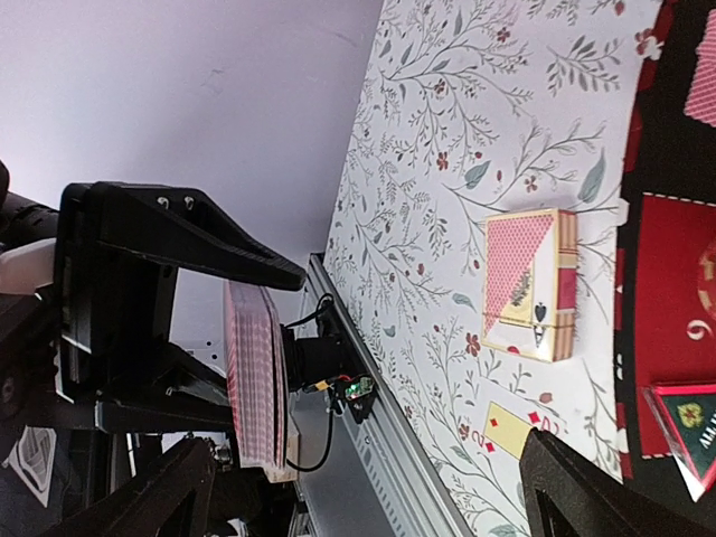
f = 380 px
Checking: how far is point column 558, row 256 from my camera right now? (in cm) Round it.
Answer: 20 centimeters
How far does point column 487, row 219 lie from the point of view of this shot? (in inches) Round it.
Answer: 10 inches
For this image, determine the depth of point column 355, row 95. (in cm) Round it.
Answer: 56 centimeters
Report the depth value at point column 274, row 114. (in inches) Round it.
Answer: 21 inches
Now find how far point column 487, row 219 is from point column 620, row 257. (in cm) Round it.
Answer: 10 centimeters
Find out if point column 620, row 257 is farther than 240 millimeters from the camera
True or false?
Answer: False
